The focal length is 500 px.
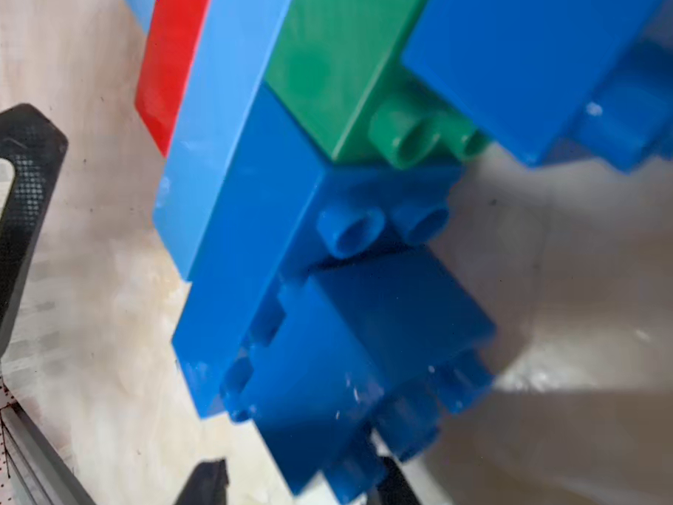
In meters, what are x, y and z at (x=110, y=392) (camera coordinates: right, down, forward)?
(-0.116, 0.066, 0.248)

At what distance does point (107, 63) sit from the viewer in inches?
7.66

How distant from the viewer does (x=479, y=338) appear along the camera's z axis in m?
0.08

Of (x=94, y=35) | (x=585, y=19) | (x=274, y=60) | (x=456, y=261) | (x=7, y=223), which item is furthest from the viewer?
(x=94, y=35)

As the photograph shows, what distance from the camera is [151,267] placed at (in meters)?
0.19

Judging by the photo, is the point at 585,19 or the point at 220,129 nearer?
the point at 585,19

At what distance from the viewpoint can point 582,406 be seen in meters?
0.08

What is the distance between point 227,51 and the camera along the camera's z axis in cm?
8.3

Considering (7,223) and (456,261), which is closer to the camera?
(456,261)

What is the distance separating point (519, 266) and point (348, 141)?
0.04 metres

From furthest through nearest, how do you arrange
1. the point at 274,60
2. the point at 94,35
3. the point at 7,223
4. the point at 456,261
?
the point at 94,35 → the point at 7,223 → the point at 456,261 → the point at 274,60

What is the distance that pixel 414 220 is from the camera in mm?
81

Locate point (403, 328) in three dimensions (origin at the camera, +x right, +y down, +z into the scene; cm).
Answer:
(1.0, 1.0, 7.7)

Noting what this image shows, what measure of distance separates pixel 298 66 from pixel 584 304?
5.5 centimetres

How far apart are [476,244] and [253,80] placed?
48 millimetres

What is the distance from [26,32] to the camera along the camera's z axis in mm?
274

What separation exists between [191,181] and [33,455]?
437 millimetres

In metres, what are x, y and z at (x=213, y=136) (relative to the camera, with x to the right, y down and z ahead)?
(-0.023, -0.020, 0.088)

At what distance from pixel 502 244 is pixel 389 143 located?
0.03 metres

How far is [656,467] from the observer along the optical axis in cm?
7.8

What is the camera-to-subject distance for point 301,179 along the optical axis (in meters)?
0.07
